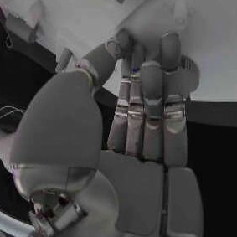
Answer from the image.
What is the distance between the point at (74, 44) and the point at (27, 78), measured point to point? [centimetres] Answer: roughly 60.0 centimeters
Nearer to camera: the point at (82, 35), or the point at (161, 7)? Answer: the point at (161, 7)
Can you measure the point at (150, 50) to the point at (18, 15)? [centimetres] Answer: roughly 21.0 centimeters
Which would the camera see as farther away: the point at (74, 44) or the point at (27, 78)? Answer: the point at (27, 78)
